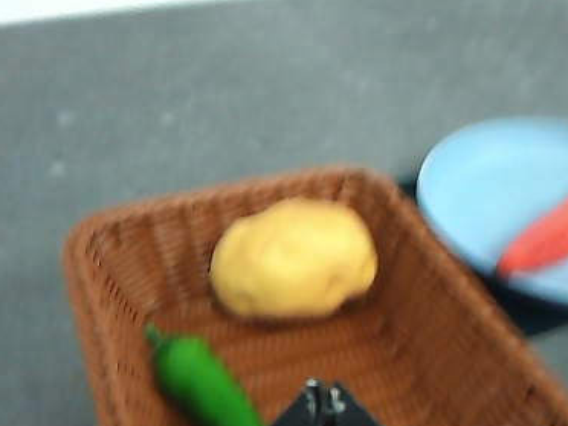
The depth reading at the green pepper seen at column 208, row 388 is 32.3 centimetres.
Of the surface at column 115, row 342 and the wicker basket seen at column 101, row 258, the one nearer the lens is the surface at column 115, row 342.
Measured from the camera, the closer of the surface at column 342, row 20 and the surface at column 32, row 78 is the surface at column 32, row 78.
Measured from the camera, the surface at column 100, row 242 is 38.2 centimetres away.
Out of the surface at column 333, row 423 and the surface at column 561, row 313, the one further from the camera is the surface at column 561, row 313.
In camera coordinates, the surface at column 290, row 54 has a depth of 69.8 centimetres.
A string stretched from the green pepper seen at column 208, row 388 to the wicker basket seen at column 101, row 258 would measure 10.0 centimetres.
